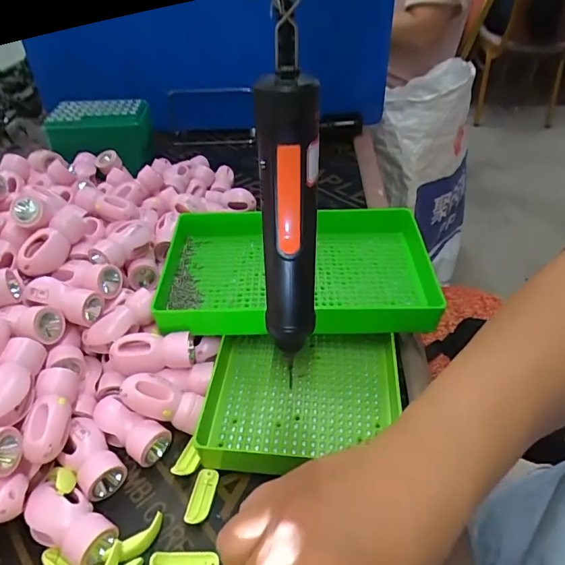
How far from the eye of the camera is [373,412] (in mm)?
361

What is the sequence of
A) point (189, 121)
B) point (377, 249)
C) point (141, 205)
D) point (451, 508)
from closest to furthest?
1. point (451, 508)
2. point (377, 249)
3. point (141, 205)
4. point (189, 121)

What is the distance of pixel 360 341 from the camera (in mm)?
415

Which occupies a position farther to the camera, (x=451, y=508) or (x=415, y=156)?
(x=415, y=156)

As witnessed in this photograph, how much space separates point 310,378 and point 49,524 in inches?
8.39

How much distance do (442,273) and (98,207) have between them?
3.142 feet

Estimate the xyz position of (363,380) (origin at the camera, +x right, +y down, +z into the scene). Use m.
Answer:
(0.069, 0.084, 0.386)

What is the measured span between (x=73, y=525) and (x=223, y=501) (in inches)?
3.85

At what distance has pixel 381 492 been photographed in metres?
0.22

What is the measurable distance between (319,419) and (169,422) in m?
0.12

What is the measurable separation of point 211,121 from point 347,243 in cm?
46.2

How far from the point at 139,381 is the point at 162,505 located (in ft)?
0.29

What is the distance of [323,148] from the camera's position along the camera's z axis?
74.3cm

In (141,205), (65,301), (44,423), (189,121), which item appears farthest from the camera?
(189,121)

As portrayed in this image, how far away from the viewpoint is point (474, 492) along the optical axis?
227mm

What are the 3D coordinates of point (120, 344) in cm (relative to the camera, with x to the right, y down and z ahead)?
(-13.3, 5.1, 36.9)

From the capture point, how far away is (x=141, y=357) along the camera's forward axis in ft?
1.20

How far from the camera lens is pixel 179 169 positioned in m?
0.61

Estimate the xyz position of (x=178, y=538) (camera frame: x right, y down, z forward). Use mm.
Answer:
(-70, 172, 303)

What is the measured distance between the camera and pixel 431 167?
101.3cm

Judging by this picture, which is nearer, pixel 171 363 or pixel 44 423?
pixel 44 423

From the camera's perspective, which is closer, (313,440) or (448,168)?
(313,440)

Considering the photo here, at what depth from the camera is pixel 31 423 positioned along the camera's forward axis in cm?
31.0
